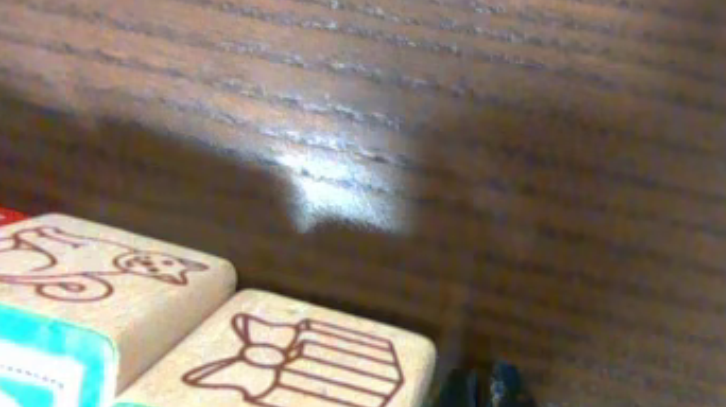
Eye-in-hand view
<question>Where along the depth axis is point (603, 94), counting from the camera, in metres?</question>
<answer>roughly 0.087 meters</answer>
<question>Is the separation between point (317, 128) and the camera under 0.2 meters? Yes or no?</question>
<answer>yes</answer>
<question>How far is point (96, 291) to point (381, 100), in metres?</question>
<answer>roughly 0.042 meters</answer>
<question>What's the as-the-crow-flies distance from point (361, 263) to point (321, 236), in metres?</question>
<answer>roughly 0.007 meters</answer>
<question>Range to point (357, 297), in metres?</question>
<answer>roughly 0.100 meters</answer>
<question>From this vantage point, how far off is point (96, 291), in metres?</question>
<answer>roughly 0.084 meters</answer>
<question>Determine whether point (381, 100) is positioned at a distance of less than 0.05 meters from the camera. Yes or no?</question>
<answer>no</answer>
